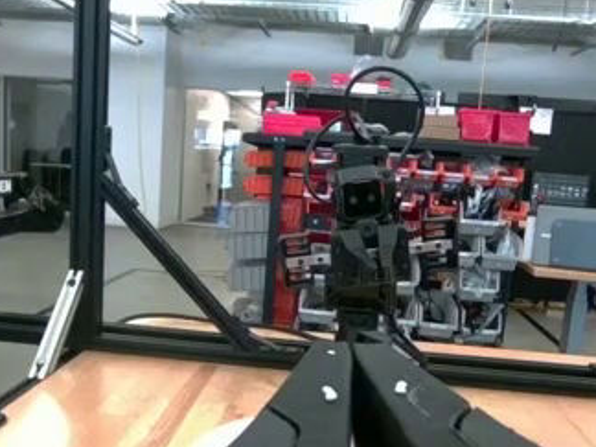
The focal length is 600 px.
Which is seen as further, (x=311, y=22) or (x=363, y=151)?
(x=311, y=22)

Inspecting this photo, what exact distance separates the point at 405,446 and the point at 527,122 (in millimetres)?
2236

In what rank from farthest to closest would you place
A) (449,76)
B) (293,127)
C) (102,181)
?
(449,76) → (293,127) → (102,181)

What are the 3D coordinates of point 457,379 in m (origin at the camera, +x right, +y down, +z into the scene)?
(0.196, 0.193, 0.734)

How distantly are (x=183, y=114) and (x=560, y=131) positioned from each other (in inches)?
110.57

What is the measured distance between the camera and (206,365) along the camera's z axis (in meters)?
0.730

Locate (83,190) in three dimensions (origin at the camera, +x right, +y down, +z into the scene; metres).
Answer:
(-0.263, -0.040, 0.737)

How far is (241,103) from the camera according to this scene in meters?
4.885

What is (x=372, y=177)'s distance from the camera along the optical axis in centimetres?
60.8

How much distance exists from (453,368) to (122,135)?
4.522m

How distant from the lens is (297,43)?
4849mm

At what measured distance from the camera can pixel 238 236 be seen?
2.792 meters

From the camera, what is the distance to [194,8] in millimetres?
4786

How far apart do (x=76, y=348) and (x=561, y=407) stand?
59.0 centimetres

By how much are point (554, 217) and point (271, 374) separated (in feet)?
5.487

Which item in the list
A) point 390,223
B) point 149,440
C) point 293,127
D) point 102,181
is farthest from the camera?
point 293,127

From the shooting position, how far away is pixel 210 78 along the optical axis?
4.891m

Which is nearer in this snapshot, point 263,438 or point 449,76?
point 263,438

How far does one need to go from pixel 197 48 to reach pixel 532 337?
3340 millimetres

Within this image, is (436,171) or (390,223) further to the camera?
(436,171)

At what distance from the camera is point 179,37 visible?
4916 mm

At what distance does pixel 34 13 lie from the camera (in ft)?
15.585

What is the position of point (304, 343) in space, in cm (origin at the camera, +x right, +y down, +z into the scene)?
(0.8, 16.1, 80.2)
